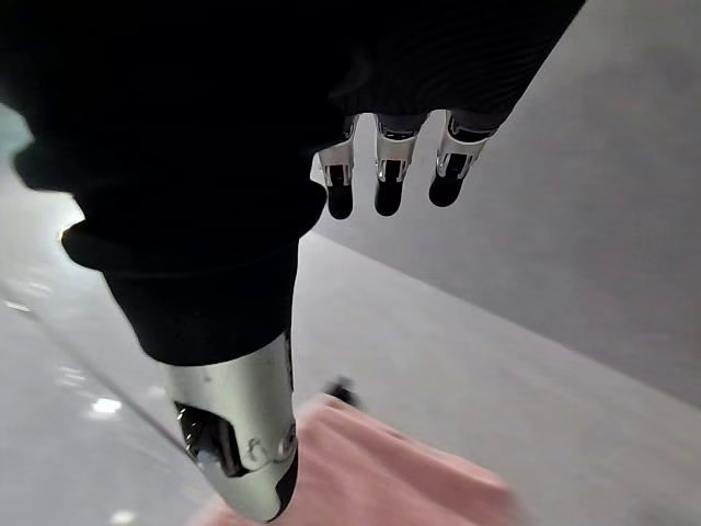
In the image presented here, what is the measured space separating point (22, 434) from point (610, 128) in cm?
99.4

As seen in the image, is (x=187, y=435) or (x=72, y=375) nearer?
(x=187, y=435)

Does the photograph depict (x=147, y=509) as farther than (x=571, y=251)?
No

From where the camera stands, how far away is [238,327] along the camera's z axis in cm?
7.4

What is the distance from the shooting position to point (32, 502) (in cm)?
43.4

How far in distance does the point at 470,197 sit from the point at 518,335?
0.880ft

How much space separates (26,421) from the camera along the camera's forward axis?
516mm

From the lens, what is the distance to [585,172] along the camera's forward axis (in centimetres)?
50.1

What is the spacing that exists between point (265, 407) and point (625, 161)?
1.972 feet

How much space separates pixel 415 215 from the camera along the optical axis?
67.0cm

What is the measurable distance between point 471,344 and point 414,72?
59.4cm

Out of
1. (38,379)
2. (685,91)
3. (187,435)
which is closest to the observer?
(187,435)

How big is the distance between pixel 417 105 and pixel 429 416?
0.508 meters

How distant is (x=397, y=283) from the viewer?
2.298ft

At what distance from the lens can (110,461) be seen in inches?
18.89

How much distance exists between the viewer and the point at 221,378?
0.367 feet

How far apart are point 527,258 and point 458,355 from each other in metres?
0.211

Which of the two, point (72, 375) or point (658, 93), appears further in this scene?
point (72, 375)

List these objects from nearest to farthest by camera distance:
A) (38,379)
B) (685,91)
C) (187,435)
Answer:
1. (187,435)
2. (685,91)
3. (38,379)

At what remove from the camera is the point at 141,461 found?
480 millimetres

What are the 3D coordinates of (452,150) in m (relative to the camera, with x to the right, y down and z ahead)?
(0.056, -0.063, 0.167)

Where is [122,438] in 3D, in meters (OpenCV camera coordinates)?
(-0.338, 0.252, 0.503)

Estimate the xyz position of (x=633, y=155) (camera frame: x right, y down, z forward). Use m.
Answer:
(0.416, -0.171, 0.468)
